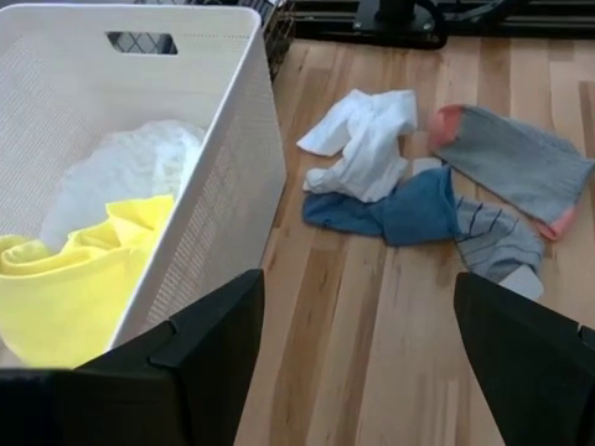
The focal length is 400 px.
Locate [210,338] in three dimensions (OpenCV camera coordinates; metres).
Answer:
(-0.015, 0.020, 0.071)

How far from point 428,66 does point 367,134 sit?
219 millimetres

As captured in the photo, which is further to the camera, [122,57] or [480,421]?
[122,57]

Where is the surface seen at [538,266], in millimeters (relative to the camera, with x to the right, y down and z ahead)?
(250, 46, 398)

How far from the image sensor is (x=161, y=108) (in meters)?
0.49

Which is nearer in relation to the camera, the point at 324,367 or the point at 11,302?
the point at 11,302

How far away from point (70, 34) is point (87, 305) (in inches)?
11.87

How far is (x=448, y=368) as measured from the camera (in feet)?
1.24

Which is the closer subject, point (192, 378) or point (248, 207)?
point (192, 378)

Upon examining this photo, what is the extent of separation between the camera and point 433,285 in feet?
1.39

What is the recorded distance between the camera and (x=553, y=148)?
0.46 m

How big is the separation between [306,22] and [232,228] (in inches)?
18.10

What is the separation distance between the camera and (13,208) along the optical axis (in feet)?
1.51

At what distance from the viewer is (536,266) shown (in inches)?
15.53

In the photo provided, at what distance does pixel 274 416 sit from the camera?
0.39m

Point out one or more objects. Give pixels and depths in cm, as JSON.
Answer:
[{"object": "blue cloth", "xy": [402, 211], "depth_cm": 44.5}, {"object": "small white cloth", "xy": [358, 138], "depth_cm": 46.9}, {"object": "yellow cloth", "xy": [67, 291], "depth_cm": 31.3}]

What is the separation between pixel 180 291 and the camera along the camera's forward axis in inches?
11.43

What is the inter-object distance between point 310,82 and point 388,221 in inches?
11.17
